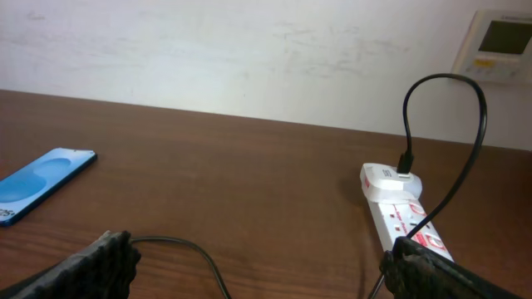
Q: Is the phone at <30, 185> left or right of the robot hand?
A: left
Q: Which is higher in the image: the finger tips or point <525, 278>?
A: the finger tips
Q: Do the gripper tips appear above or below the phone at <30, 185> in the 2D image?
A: below
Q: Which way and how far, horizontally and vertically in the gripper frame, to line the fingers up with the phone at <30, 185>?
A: left by 30.8 cm / down by 11.9 cm
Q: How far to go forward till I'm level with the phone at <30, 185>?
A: 22.5 cm
